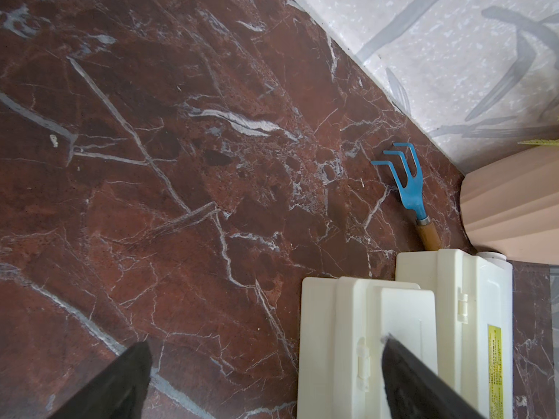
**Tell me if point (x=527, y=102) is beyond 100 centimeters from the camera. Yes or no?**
No

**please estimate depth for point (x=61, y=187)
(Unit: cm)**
About 16.7 centimeters

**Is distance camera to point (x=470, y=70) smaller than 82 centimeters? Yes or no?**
Yes

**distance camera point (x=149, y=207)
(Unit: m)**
About 0.197 meters

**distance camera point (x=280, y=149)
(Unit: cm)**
About 27.8 centimeters

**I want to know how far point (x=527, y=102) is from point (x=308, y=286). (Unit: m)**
About 0.438 meters

